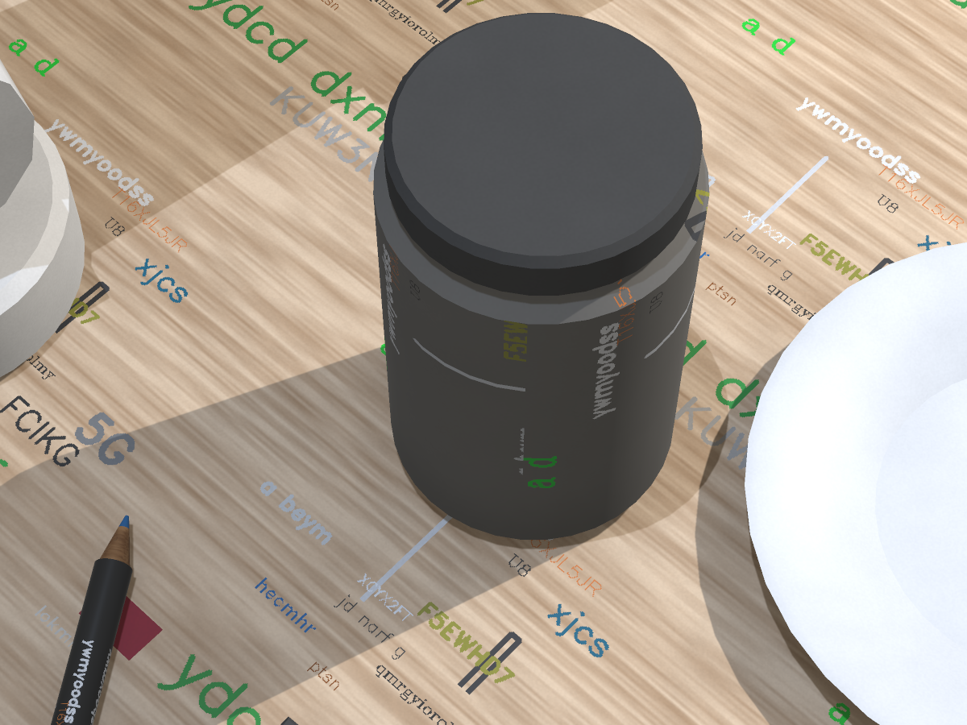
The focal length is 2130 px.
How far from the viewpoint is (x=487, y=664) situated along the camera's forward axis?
56.5cm

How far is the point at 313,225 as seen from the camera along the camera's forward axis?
2.094 ft

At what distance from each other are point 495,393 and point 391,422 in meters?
0.087

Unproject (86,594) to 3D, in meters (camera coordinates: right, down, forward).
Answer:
(-0.106, 0.062, 0.567)

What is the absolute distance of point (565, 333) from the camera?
0.487 m

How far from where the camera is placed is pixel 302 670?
565 millimetres

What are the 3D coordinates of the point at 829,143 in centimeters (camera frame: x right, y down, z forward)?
(10.6, -6.7, 65.4)

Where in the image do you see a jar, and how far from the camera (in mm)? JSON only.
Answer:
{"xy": [537, 270], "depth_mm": 470}

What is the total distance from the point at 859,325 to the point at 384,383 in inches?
5.34

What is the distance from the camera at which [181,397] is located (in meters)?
0.608

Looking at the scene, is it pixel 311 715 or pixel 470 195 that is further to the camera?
pixel 311 715

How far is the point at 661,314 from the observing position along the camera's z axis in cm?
50.1

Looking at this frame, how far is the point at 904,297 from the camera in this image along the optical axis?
0.609 meters

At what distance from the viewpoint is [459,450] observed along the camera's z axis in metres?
0.546

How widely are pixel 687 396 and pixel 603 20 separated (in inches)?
5.50

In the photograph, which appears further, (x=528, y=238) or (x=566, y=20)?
(x=566, y=20)

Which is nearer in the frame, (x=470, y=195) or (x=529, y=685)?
(x=470, y=195)

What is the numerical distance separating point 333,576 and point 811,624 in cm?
12.9
